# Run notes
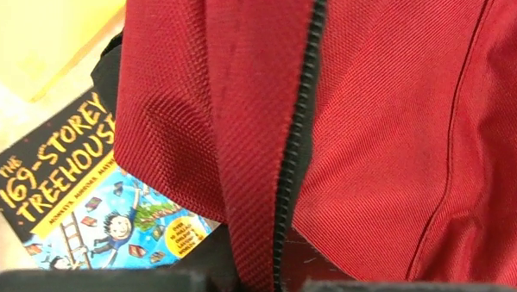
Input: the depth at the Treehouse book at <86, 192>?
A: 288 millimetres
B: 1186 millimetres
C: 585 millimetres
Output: A
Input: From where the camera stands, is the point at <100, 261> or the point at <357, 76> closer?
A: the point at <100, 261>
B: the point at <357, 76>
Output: B
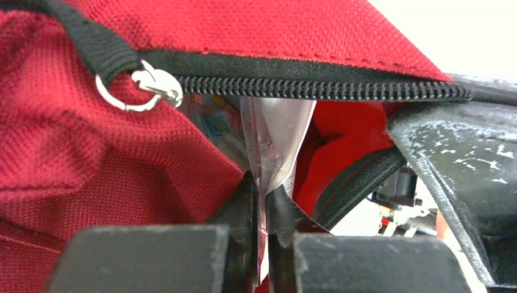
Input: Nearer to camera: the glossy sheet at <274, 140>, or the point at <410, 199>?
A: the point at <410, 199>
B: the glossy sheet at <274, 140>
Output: B
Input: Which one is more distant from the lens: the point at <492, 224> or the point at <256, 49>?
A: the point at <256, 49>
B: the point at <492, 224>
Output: B
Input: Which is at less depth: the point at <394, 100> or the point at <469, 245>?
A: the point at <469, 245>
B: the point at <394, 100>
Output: B
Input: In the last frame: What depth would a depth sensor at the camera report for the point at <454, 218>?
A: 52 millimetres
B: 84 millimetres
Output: B
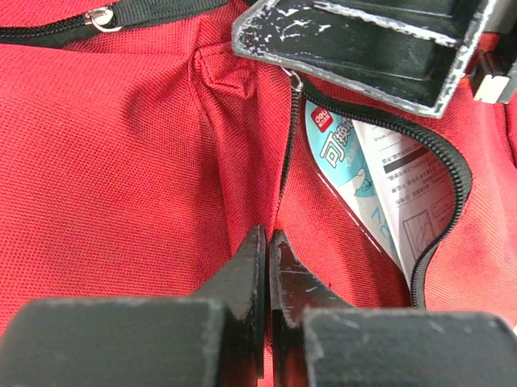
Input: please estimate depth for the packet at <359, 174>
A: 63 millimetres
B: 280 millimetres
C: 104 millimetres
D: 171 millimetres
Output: D
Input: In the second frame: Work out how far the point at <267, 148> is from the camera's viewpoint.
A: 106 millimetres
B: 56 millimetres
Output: A
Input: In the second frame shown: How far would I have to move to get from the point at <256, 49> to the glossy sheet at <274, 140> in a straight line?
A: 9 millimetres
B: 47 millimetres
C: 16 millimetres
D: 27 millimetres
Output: B
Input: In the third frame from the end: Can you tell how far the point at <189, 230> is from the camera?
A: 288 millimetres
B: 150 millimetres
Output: A
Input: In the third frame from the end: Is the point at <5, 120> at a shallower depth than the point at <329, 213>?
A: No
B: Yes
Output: A
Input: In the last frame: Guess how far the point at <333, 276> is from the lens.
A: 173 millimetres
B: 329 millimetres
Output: A
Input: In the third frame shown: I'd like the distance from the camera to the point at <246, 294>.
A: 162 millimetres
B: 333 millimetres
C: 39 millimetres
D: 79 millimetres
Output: D
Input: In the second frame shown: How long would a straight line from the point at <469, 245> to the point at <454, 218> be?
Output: 14 millimetres
